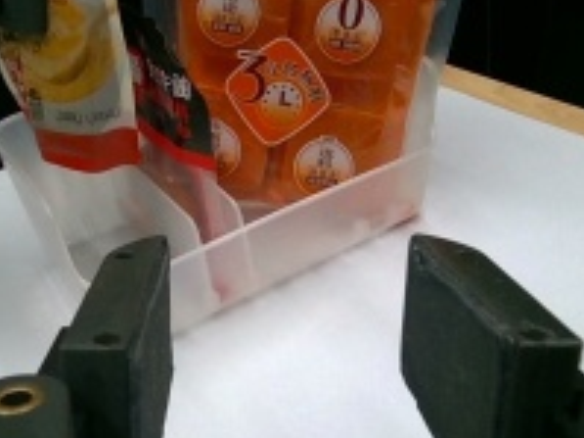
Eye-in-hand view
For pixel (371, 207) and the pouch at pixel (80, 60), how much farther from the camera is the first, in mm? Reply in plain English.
83 millimetres more distance.

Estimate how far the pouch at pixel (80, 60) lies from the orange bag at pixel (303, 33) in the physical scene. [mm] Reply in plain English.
Roughly 132 millimetres.

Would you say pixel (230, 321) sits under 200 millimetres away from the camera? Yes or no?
No

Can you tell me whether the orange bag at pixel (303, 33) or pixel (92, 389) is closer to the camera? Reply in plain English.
Pixel (92, 389) is in front.

